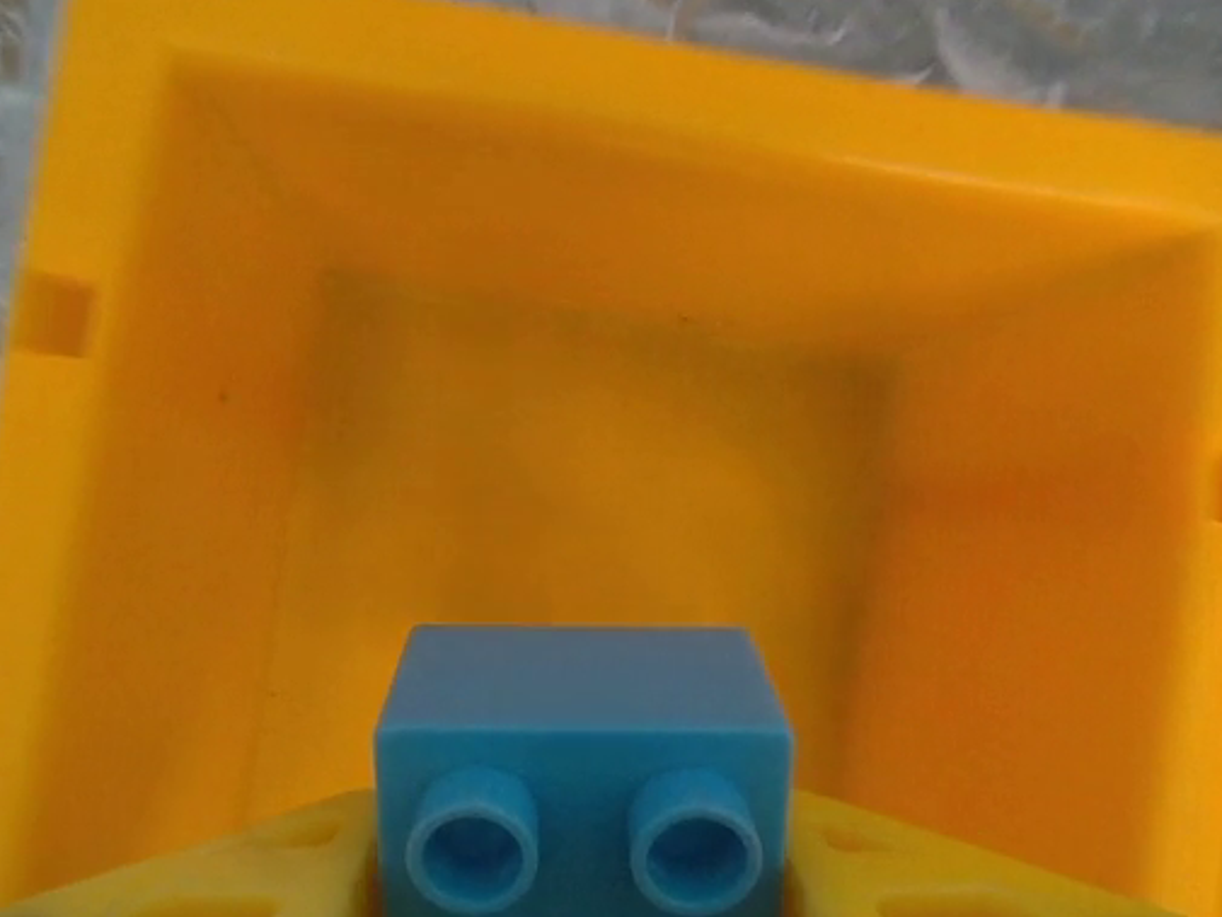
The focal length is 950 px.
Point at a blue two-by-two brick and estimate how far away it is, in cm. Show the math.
Position in the image: (584, 741)
Edges: (378, 846), (785, 846)
Span in pixels = 785 - 378 = 407 px
True span ≈ 3.1 cm
Distance = focal length × true span / span in pixels = 950 × 3.1 / 407 = 7.2 cm
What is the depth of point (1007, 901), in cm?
6.8
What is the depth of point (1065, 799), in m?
0.100
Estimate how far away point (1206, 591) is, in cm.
8.9
